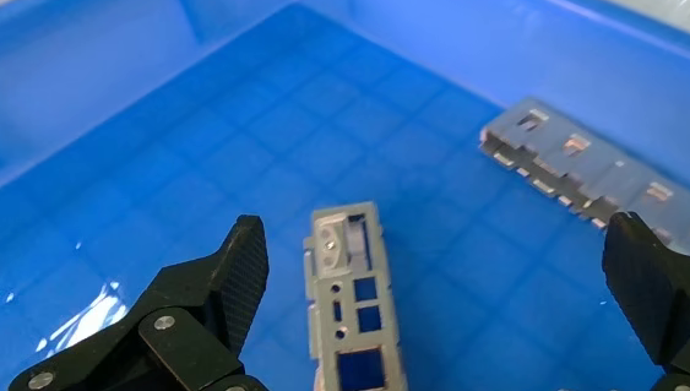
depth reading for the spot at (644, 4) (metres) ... 0.338
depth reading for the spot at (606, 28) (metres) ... 0.211
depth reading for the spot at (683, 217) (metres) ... 0.207
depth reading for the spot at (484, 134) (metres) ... 0.253
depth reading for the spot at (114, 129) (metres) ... 0.298
